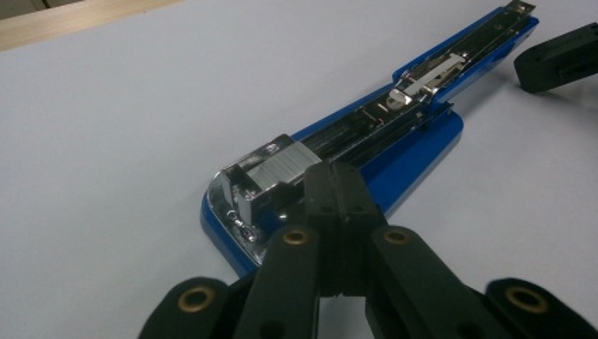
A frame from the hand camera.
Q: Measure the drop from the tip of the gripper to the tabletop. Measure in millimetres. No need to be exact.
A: 20
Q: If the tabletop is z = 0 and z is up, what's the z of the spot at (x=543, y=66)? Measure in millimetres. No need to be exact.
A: 19
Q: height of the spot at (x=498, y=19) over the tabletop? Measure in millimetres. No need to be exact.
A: 38
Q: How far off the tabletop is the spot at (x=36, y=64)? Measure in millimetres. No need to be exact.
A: 0
